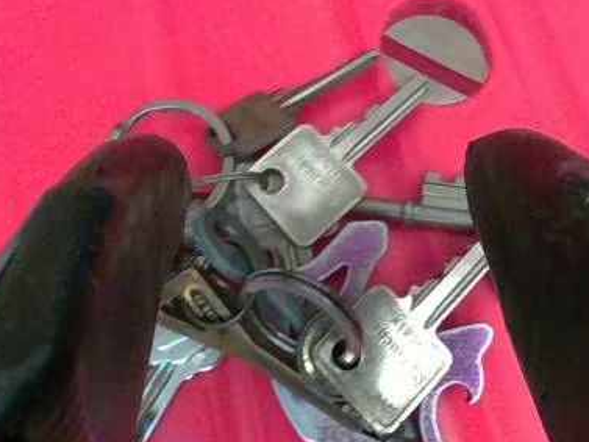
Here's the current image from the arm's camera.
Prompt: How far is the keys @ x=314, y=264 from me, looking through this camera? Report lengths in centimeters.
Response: 13.3 cm

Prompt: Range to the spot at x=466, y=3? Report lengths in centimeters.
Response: 15.2 cm

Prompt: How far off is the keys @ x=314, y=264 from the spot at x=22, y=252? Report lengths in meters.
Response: 0.074 m

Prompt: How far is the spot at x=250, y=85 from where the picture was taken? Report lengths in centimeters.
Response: 15.4 cm

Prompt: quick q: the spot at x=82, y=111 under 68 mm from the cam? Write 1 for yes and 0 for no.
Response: 0

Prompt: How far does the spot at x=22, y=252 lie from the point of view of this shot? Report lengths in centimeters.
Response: 6.6 cm

